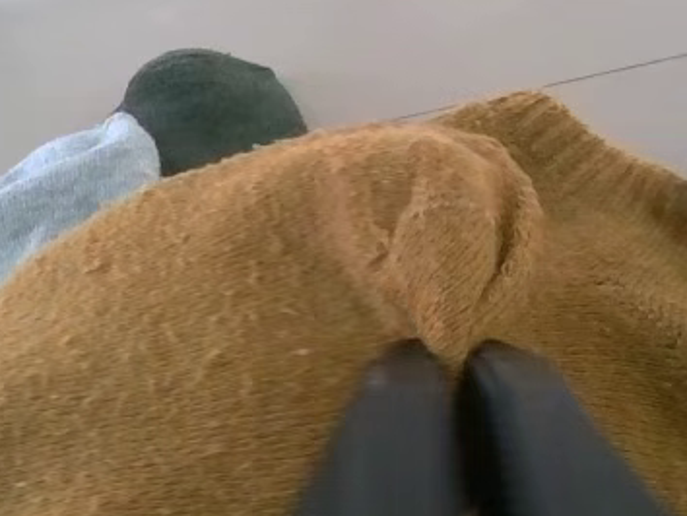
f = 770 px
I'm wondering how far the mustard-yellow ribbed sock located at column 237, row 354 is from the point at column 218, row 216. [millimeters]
Best guess: 24 mm.
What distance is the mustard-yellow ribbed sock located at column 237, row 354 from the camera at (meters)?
0.103 m from the camera.
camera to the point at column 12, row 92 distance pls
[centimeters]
Roughly 31.0 cm from the viewpoint.
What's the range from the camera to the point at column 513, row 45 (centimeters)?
I'd say 26.8 cm.
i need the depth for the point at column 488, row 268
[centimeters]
Looks like 10.4 cm.
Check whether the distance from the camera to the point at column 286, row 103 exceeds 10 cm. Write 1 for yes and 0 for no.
1
